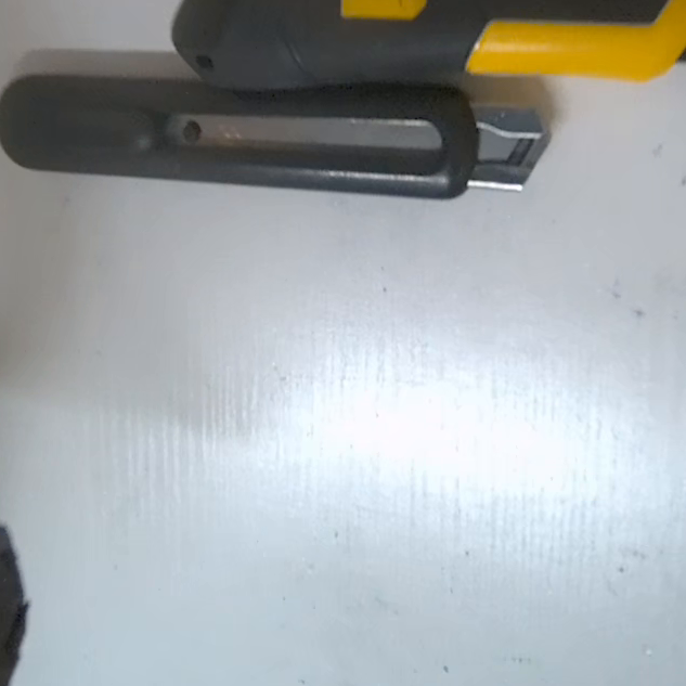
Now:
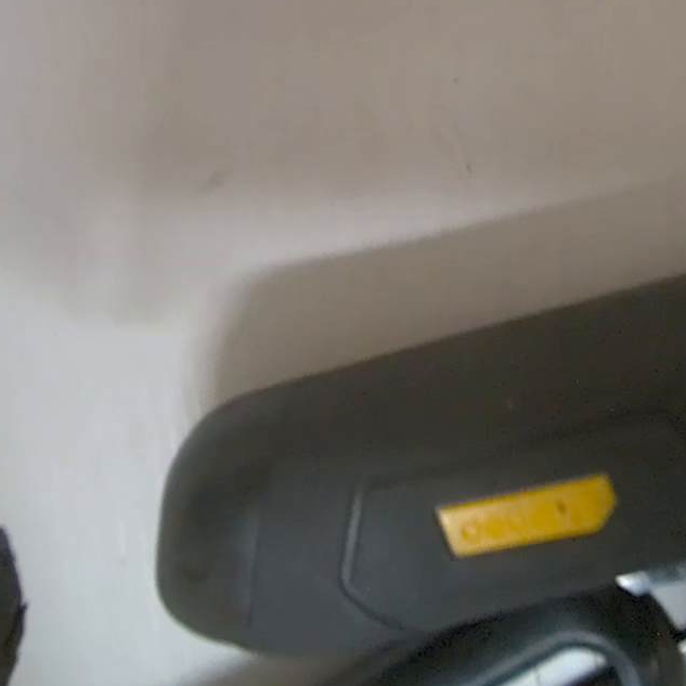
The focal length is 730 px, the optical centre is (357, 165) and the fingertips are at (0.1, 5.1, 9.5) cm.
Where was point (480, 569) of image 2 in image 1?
[352, 28]
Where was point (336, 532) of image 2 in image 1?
out of view
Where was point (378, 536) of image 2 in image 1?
out of view
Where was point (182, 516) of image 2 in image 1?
out of view
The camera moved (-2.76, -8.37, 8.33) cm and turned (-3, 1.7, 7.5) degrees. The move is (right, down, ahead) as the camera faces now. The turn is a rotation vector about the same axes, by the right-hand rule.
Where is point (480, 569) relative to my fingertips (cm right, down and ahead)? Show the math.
In image 1: (352, 28)
Lens distortion: small
Without the rotation = (352, 28) rotated by (3, -1.7, -7.5) degrees = (310, -9)
Disparity in y = -9 - 569 = -578 px
Pixels from centre = -9 - 165 = -174 px
Depth = (focal length · move down - pixels from centre · move ahead) / disparity = (730 · (-8.37) - (-174) · 8.33) / (-578) = (-6110.1 - (-1449.42)) / (-578) = -4660.68 / (-578) = 8.1 cm
Right of the camera ≈ 1.4 cm
Down from the camera ≈ 4.2 cm
Offset = (right, down, depth) - fingertips = (1.4, 4.2, 8.1) - (0.1, 5.1, 9.5) = (1.3, -0.9, -1.4) cm
Between the fingers? maybe
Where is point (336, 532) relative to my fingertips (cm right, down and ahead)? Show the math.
In image 1: out of view, so can't triangulate
Depth ≈ 9.0 cm
Right of the camera ≈ -0.3 cm
Down from the camera ≈ 4.2 cm
Offset = (right, down, depth) - fingertips = (-0.3, 4.2, 9.0) - (0.1, 5.1, 9.5) = (-0.4, -0.9, -0.5) cm
Between the fingers? maybe
